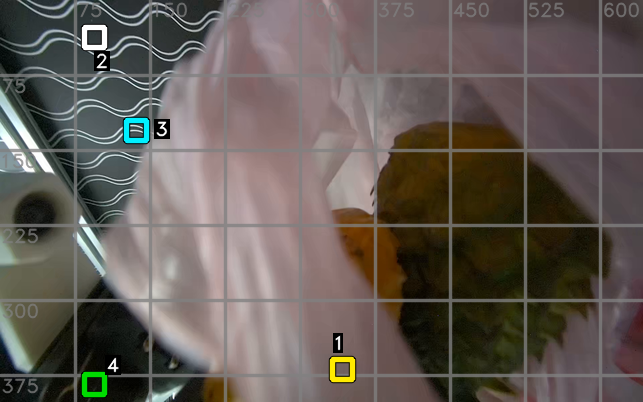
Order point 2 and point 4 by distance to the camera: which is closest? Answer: Point 4.
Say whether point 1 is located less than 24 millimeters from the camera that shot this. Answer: No.
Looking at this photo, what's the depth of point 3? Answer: 384 millimeters.
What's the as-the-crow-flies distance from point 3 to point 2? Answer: 125 millimeters.
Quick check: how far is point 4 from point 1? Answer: 150 millimeters.
